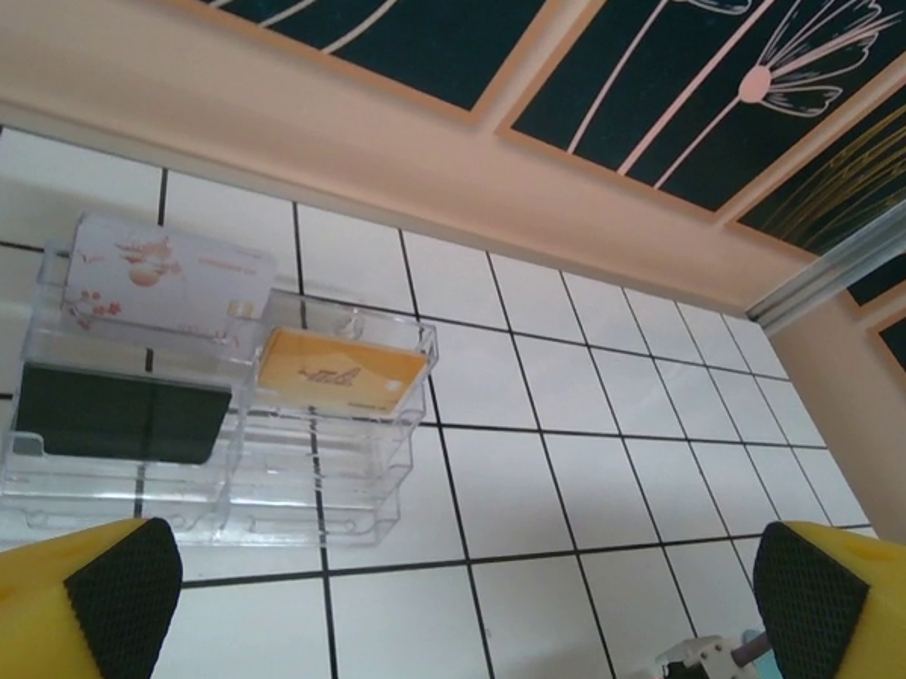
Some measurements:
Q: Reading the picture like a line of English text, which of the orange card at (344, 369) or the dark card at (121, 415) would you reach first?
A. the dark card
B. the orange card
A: A
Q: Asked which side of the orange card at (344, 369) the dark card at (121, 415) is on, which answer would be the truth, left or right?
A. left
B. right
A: A
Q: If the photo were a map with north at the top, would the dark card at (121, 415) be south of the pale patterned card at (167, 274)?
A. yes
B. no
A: A
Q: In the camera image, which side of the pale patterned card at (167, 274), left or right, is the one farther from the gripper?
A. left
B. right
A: A
